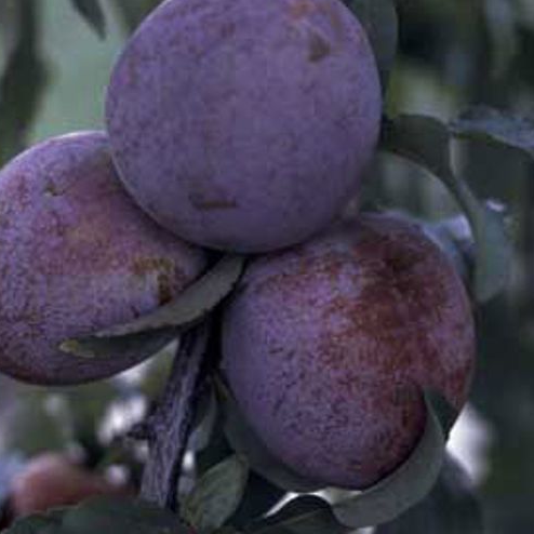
- To pick up the plum tree branch at column 173, row 419, how wide is it across (meters)?
= 0.007
- What is the distance between the camera and the green leaf at column 478, row 213 (meters)?
= 0.418
- Tell me the distance between the plum tree branch at column 173, row 419 and the green leaf at column 478, row 213. Give it in meters.
= 0.070
- please estimate depth for the plum tree branch at column 173, row 419
Give it in meters.
= 0.423
